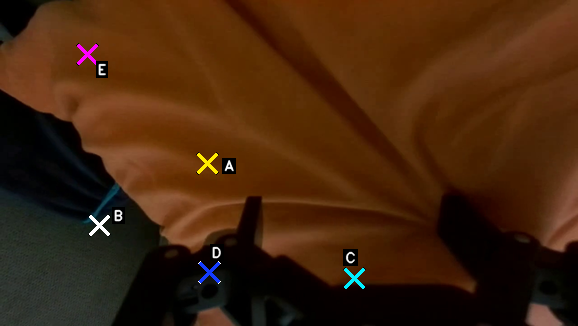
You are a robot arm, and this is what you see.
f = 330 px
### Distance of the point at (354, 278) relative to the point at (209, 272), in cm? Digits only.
8.4

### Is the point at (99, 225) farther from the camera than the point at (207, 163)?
Yes.

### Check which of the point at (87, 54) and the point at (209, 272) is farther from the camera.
point at (87, 54)

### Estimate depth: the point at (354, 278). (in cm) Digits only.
16.6

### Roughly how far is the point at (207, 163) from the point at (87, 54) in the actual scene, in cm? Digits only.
8.5

